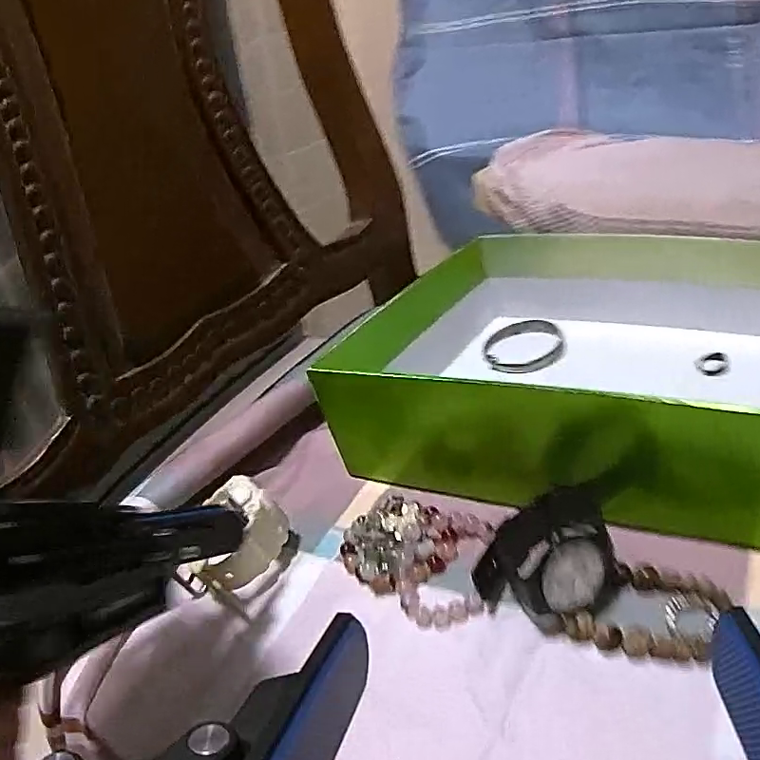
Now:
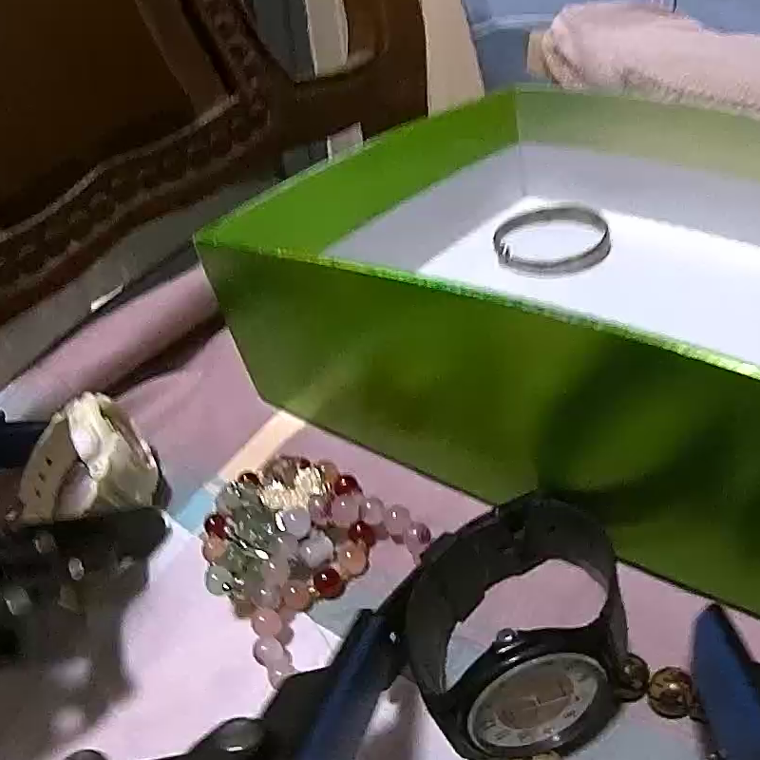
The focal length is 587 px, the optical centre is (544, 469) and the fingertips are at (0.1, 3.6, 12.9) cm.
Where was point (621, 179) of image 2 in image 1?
[563, 294]
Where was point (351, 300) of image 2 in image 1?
[408, 398]
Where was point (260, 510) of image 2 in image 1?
[381, 534]
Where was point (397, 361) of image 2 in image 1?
[447, 434]
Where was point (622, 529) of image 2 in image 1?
[604, 502]
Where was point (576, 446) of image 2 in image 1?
[569, 462]
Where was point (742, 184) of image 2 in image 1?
[647, 285]
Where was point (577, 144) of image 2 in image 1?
[528, 274]
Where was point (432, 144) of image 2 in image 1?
[435, 289]
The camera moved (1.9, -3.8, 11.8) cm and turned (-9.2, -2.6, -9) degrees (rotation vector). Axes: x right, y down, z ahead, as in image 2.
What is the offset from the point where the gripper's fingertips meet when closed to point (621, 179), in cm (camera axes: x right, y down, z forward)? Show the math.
In image 1: (563, 294)
Lens distortion: too large to triangulate
Depth by eye: about 28.0 cm
Right of the camera: about 4.1 cm
Down from the camera: about -15.3 cm
Offset = (right, down, depth) - fingertips = (4.1, -15.3, 28.0) - (0.1, 3.6, 12.9) = (4.0, -18.9, 15.1) cm
Is that point where the fingertips would close? no
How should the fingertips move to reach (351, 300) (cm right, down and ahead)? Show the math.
In image 1: (408, 398)
Lens distortion: too large to triangulate
Depth by eye: about 13.5 cm
Right of the camera: about -4.8 cm
Down from the camera: about -4.2 cm
Offset = (right, down, depth) - fingertips = (-4.8, -4.2, 13.5) - (0.1, 3.6, 12.9) = (-4.9, -7.8, 0.6) cm
Is that point where the fingertips would close? no
